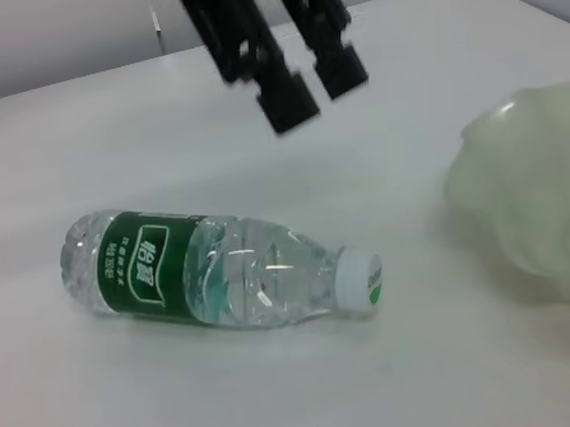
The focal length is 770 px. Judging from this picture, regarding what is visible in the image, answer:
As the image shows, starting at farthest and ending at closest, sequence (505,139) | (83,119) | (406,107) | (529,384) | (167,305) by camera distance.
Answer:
(83,119) → (406,107) → (505,139) → (167,305) → (529,384)

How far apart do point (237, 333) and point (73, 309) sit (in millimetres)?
112

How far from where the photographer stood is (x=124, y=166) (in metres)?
0.624

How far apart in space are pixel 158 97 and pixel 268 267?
37.5cm

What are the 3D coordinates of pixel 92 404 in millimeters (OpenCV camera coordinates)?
(-99, 99, 401)

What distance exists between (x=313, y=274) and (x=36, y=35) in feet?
1.786

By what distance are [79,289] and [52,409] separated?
6.9 centimetres

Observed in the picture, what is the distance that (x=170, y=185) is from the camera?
584 mm

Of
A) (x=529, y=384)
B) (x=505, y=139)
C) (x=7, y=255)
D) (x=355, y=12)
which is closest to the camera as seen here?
(x=529, y=384)

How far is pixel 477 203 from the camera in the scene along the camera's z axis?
0.409m

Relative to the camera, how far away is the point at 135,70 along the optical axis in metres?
0.802

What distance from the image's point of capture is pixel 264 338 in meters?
0.420

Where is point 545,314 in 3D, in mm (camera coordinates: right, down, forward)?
(135, 52, 396)

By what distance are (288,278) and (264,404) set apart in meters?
0.065

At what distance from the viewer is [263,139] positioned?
0.624 m

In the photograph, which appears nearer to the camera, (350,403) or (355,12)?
(350,403)

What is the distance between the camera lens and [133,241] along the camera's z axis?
0.421m

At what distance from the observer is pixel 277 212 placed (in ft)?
1.727

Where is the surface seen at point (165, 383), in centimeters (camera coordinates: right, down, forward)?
(-6.2, 8.9, 40.4)

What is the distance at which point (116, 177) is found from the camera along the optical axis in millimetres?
609

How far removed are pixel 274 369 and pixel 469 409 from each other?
0.334ft

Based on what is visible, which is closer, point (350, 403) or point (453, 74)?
point (350, 403)

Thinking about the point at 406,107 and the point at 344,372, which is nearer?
the point at 344,372
